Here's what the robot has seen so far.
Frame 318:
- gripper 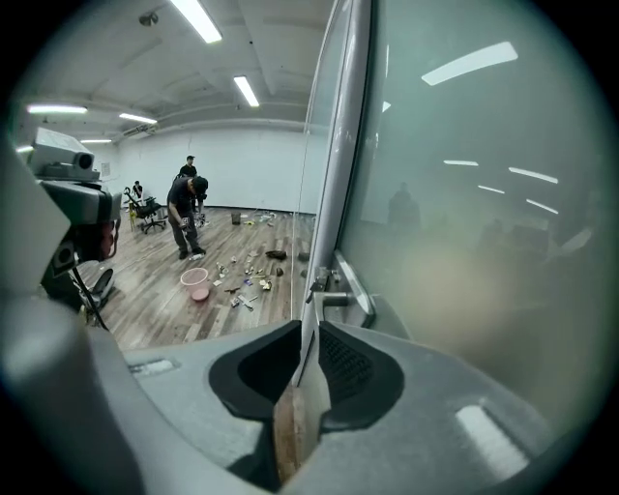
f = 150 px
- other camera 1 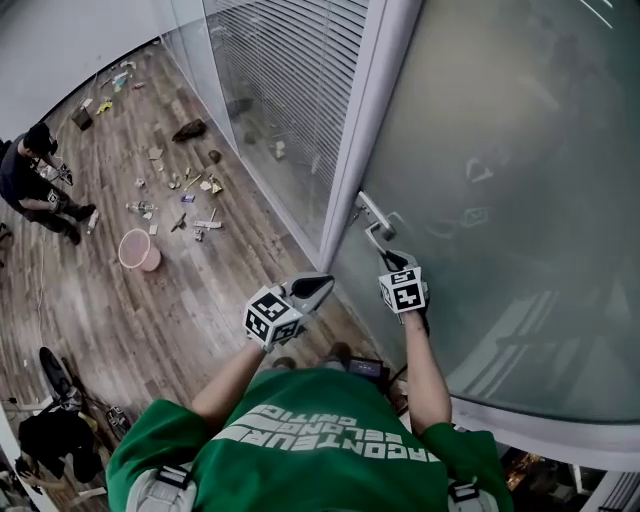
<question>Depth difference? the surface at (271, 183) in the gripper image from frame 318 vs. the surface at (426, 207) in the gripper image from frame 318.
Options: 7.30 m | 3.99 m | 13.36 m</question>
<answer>3.99 m</answer>
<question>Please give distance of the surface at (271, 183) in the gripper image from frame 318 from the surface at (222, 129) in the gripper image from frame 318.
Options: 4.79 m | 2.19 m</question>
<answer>2.19 m</answer>
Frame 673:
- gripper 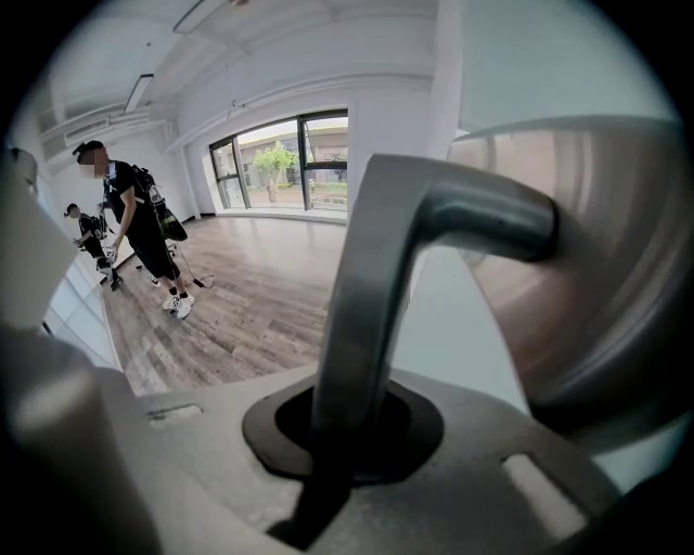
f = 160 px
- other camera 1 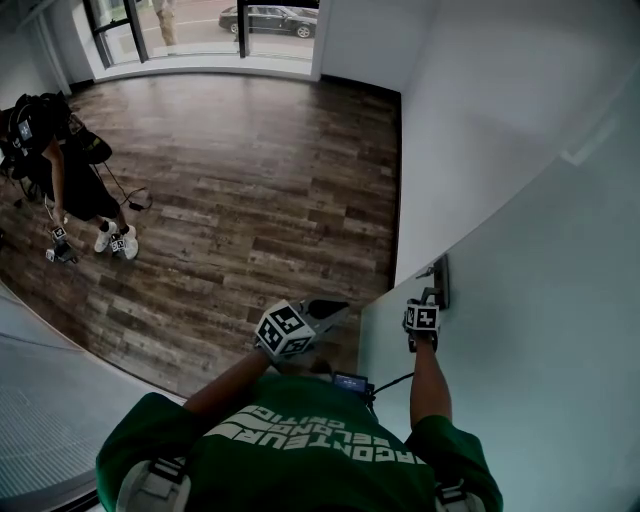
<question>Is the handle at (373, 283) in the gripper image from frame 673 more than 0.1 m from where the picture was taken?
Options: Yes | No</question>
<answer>No</answer>
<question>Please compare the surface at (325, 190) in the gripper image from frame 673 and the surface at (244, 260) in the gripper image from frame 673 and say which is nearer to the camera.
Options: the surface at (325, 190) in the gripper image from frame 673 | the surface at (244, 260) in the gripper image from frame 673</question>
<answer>the surface at (244, 260) in the gripper image from frame 673</answer>
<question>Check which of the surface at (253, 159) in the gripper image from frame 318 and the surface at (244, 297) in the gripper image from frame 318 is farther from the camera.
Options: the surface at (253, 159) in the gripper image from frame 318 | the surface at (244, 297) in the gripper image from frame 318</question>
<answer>the surface at (253, 159) in the gripper image from frame 318</answer>
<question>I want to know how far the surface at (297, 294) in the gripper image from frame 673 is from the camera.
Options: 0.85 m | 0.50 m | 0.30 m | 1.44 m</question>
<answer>1.44 m</answer>
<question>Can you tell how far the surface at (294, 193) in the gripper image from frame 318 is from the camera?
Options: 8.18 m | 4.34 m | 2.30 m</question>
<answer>4.34 m</answer>
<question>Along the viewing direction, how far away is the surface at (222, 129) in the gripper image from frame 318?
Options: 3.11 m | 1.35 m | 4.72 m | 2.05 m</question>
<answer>3.11 m</answer>
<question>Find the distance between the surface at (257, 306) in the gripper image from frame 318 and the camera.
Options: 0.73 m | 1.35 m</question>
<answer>1.35 m</answer>
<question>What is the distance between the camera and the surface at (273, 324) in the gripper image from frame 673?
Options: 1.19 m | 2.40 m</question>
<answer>1.19 m</answer>
